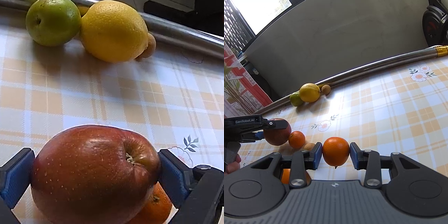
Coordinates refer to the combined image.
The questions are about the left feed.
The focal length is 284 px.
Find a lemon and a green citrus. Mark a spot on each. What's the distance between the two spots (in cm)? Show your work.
Lemon: pixel (113, 31), depth ≈ 23.8 cm
Green citrus: pixel (53, 20), depth ≈ 22.9 cm
Gap in the image plane ≈ 5.1 cm
Depth gap = 23.8 - 22.9 = 0.9 cm
Distance = sqrt(gap in the image plane^2 + depth gap^2) = sqrt(5.1^2 + 0.9^2) = 5.2 cm
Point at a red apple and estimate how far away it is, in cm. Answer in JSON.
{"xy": [96, 176], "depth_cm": 11.1}
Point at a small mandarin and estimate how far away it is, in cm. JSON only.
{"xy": [152, 209], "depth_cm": 16.0}
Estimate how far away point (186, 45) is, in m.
0.332
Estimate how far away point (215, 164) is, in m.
0.250
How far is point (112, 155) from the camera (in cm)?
11.7
